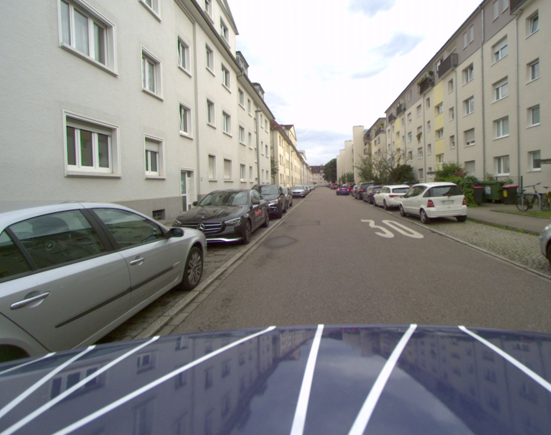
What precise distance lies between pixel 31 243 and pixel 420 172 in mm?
37798

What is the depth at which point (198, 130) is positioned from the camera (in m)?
14.3

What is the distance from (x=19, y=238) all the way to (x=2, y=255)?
0.14 m

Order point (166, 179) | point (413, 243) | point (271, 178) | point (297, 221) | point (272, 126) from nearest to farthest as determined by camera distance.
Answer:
point (413, 243) → point (166, 179) → point (297, 221) → point (271, 178) → point (272, 126)

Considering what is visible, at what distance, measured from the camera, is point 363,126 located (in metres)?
65.5

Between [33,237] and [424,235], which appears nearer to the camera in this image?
[33,237]

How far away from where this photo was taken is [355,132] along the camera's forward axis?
6605 centimetres

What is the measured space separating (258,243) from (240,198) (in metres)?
1.56

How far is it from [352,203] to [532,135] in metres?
12.8

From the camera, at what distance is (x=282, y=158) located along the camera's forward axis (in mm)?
45145

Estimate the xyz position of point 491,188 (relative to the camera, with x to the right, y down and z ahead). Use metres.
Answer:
(12.66, -1.60, 14.15)

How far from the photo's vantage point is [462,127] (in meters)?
21.6

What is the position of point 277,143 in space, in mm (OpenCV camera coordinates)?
(506, -11271, 41550)

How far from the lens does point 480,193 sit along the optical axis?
43.3 ft

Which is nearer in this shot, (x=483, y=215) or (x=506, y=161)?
(x=483, y=215)

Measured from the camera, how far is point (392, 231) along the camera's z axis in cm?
919

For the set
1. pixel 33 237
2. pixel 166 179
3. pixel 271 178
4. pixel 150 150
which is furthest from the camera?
pixel 271 178

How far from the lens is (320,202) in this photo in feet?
80.1

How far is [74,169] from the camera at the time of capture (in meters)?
7.98

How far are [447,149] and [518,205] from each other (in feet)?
56.1

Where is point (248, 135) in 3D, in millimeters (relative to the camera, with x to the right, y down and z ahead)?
(-2214, -7391, 24638)

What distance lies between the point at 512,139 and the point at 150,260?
71.4 ft

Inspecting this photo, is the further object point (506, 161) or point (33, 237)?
point (506, 161)
